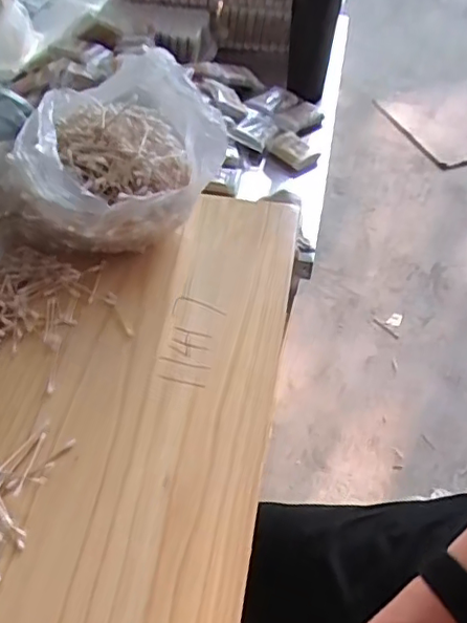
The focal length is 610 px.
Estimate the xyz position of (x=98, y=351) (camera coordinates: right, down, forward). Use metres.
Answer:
(-0.138, 0.042, 0.619)

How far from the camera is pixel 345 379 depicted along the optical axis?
1203 millimetres

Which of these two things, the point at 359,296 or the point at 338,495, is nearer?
the point at 338,495

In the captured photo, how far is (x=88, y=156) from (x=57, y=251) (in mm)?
115

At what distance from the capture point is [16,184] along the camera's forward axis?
25.36 inches

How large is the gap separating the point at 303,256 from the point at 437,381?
1.788 feet

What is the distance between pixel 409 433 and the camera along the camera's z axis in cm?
113.7

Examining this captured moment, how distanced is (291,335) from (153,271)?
635 mm

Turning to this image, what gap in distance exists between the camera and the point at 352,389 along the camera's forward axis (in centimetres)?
119.2

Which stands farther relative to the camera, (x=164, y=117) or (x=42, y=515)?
(x=164, y=117)

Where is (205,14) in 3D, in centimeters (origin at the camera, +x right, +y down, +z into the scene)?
(-5.4, -54.0, 118.0)

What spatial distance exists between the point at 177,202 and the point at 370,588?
421 mm

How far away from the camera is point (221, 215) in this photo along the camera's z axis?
2.611ft

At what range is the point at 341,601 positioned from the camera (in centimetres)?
51.4

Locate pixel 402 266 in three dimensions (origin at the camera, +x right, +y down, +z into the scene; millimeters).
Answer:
(373, -95, 1411)

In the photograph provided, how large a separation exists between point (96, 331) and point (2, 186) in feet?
0.622

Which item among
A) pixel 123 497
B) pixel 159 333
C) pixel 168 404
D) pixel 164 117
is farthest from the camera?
pixel 164 117

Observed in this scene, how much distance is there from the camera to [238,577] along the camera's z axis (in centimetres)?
48.1

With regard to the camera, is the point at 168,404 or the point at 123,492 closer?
the point at 123,492

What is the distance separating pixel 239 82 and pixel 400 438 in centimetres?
69.7

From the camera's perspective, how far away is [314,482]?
1.044m

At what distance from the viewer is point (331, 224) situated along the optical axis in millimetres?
1508

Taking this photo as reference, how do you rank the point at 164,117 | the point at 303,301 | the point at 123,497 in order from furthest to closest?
the point at 303,301
the point at 164,117
the point at 123,497
